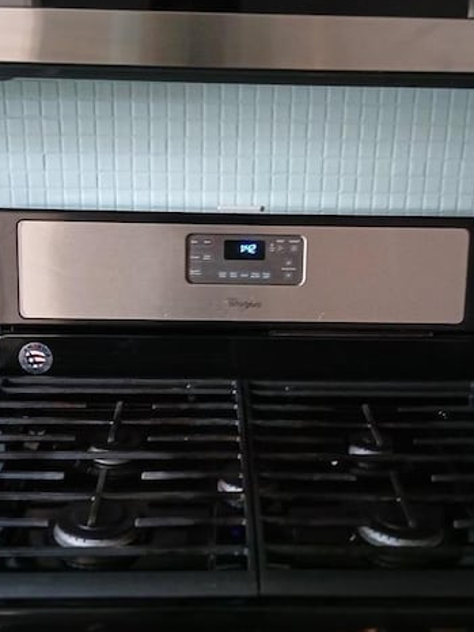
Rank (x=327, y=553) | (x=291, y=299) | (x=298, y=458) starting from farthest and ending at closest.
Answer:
(x=291, y=299), (x=298, y=458), (x=327, y=553)

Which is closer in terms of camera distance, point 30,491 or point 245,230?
point 30,491

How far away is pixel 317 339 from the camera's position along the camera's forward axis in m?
1.44

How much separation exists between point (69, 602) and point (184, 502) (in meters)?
0.21

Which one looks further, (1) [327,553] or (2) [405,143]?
(2) [405,143]

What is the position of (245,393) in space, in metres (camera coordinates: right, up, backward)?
(0.01, -0.11, -1.40)

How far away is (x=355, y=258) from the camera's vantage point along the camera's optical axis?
1423mm

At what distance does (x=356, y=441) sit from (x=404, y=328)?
252mm

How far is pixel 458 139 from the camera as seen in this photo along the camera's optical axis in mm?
1450

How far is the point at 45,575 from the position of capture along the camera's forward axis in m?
0.97

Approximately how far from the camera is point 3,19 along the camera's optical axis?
1038 millimetres

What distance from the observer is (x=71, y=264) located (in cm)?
141

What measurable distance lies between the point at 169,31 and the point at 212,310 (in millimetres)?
474

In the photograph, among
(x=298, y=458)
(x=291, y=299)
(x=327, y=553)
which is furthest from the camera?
(x=291, y=299)

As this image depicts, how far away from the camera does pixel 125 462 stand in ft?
3.94

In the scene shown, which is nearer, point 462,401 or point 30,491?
point 30,491

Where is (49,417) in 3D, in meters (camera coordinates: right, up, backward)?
(-0.25, -0.14, -1.30)

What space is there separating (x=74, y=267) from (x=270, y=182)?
0.32 m

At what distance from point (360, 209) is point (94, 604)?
762 mm

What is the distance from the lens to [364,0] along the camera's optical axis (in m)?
1.05

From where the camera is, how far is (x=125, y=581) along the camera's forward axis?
964mm

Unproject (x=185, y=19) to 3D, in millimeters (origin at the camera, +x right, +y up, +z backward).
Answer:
(-55, 317, -1054)

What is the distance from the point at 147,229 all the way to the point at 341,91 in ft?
1.13
